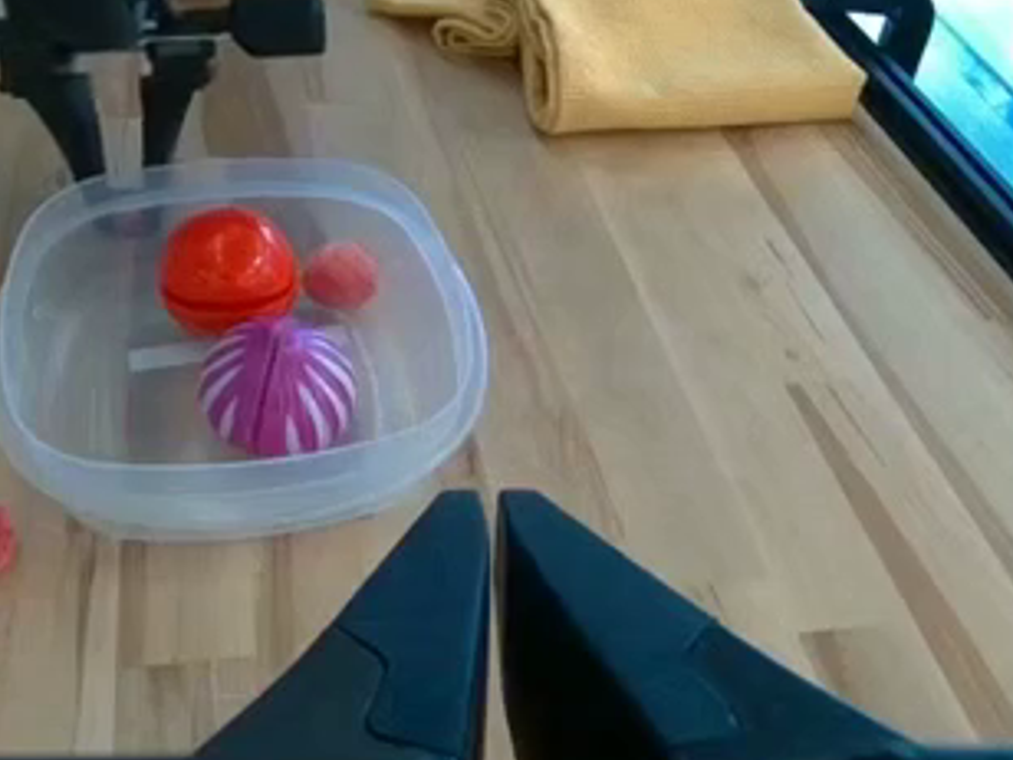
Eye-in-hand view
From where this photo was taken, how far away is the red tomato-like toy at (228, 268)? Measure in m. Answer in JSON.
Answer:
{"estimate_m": 0.415}
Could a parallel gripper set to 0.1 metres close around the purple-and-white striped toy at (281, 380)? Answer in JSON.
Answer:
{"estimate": true}
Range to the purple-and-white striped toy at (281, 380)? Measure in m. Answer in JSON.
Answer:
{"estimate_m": 0.389}
